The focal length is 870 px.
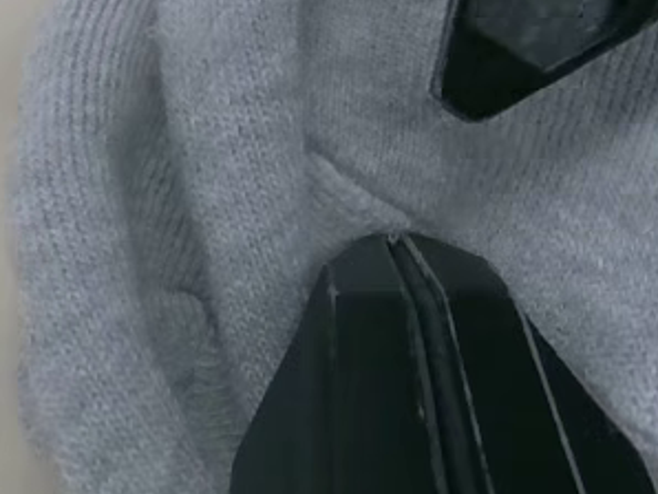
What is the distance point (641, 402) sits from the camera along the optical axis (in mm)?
86

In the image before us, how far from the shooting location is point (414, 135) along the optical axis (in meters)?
0.10

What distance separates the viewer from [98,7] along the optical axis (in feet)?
0.30

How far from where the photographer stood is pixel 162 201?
0.308 ft

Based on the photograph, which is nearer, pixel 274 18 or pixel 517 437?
pixel 517 437

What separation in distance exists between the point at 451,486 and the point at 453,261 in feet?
0.07

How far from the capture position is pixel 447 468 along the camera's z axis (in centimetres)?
6.2

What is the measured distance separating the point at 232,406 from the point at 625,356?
39 millimetres

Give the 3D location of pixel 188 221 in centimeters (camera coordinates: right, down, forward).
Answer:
(-1.5, -0.3, 9.4)

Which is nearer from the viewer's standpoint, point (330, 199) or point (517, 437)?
point (517, 437)

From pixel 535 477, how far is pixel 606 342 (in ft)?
0.10

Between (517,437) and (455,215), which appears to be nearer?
(517,437)

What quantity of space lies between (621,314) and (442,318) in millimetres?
25

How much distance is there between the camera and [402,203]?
98mm

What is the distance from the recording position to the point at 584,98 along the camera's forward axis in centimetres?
9.3

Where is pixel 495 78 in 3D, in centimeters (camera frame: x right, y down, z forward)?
(1.7, -1.7, 8.9)

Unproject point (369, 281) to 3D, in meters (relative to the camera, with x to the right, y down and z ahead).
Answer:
(0.003, 0.003, 0.075)

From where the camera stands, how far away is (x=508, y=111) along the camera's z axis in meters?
0.10

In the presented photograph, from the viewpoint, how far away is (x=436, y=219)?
0.318 ft

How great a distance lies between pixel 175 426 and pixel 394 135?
1.56 inches
